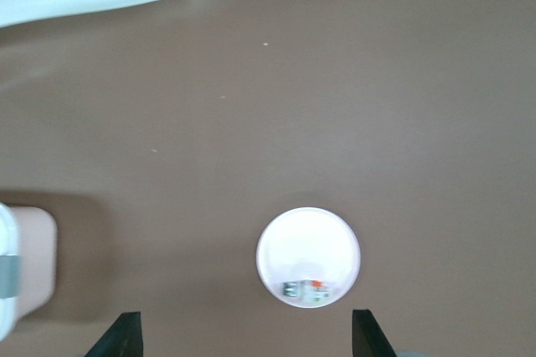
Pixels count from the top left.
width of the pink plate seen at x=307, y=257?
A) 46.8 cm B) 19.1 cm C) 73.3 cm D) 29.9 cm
B)
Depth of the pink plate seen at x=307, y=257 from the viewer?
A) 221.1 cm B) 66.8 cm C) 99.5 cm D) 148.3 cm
B)
